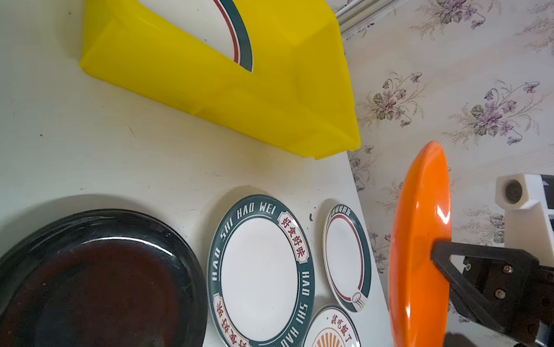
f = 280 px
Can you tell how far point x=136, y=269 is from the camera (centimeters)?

23.7 centimeters

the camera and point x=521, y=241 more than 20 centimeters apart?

Yes

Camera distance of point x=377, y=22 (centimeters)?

67.7 centimeters

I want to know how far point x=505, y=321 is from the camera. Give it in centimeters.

20.7 centimeters

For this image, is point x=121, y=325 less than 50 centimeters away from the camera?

Yes

